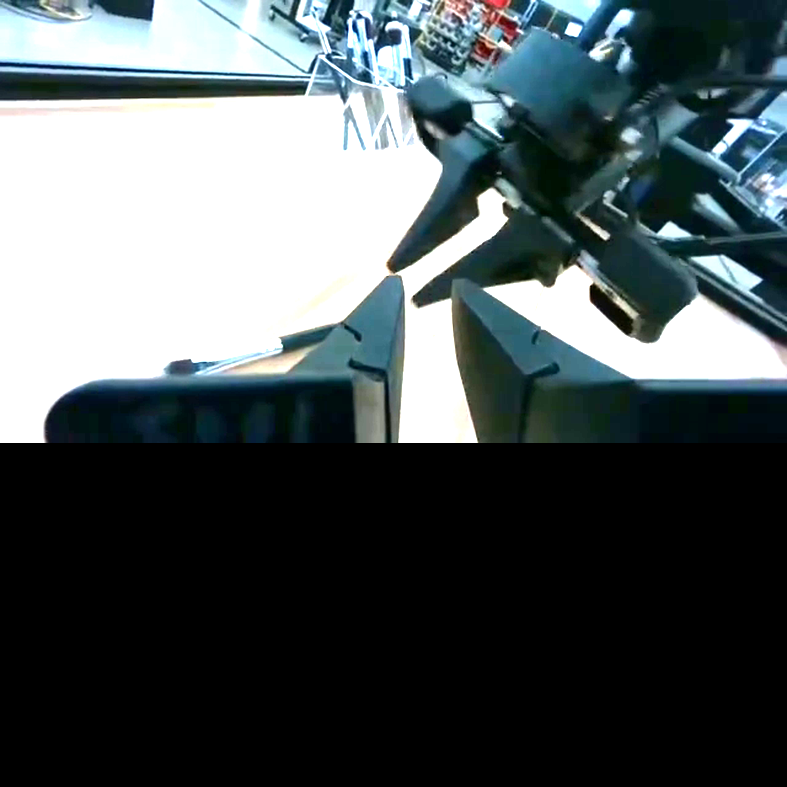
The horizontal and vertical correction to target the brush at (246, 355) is 82 mm left and 68 mm down.
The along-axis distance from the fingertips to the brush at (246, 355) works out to 61 mm.
